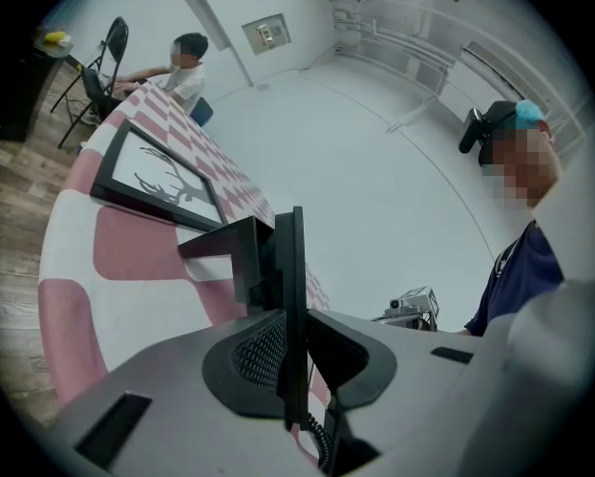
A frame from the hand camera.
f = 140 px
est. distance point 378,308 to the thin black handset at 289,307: 99 centimeters
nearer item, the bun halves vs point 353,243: no bun halves in view
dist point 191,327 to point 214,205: 21 centimeters
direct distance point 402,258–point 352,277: 36 centimeters
